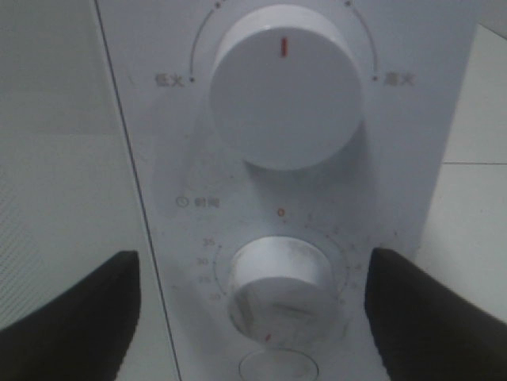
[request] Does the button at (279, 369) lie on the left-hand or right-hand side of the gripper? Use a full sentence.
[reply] Relative to the gripper, the button at (279, 369) is on the right.
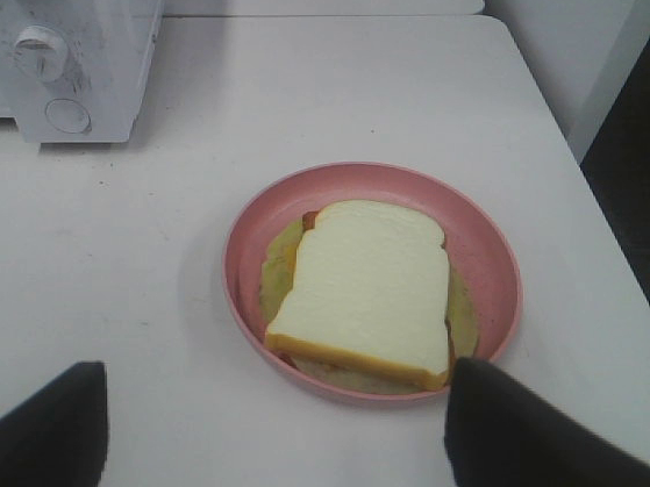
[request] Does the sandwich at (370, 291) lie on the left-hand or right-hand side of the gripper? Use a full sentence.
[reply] Relative to the gripper, the sandwich at (370, 291) is on the right.
